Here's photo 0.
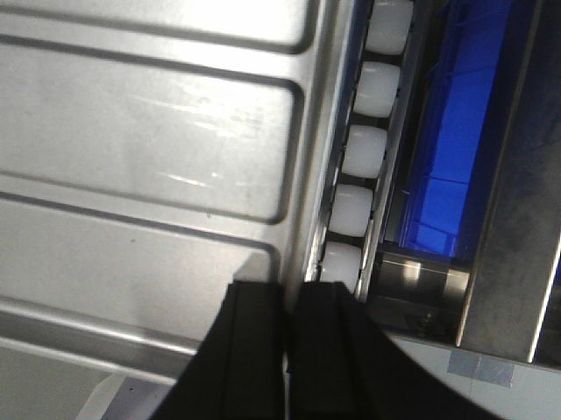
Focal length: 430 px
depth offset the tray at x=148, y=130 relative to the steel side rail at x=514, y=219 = -9.6 centimeters
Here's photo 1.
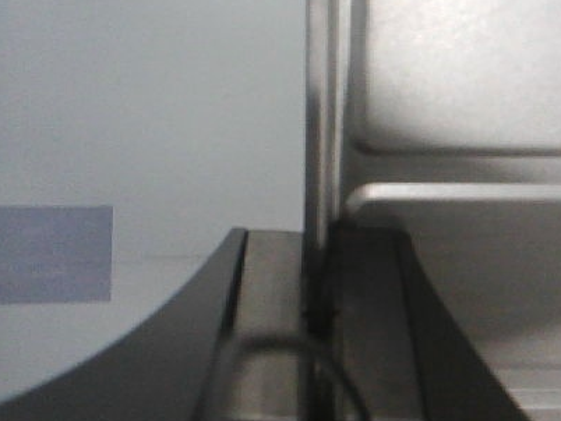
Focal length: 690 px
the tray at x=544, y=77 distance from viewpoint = 12.0 centimeters
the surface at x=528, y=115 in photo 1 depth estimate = 12.1 centimeters
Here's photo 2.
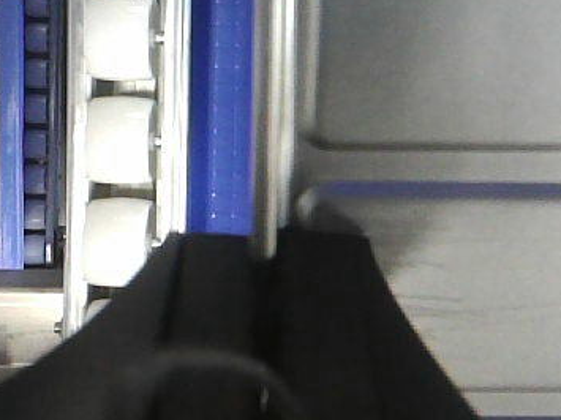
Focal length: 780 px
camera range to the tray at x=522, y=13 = 10.8 centimeters
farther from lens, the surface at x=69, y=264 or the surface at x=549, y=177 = the surface at x=69, y=264
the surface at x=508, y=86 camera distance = 11.1 centimeters
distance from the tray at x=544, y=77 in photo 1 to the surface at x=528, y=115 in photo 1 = 0.7 centimeters
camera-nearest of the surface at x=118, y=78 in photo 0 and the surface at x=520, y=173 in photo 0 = the surface at x=118, y=78 in photo 0
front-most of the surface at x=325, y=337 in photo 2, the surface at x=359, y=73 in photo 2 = the surface at x=325, y=337 in photo 2
